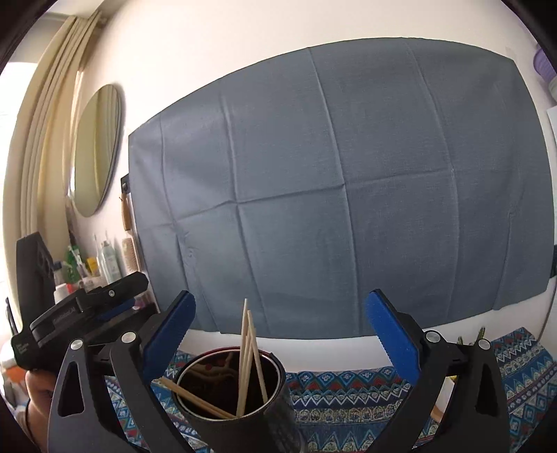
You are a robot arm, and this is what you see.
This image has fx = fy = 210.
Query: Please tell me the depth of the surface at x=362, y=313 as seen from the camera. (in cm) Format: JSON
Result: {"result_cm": 36.8}
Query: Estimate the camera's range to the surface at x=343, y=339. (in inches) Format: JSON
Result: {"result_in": 15.4}
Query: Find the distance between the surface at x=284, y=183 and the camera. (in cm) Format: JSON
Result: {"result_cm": 37.7}
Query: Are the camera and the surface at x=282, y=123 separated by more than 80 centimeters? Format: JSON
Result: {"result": false}
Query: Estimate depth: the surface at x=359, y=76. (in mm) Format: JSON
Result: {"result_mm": 296}
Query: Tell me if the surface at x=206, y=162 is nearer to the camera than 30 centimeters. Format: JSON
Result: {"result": false}
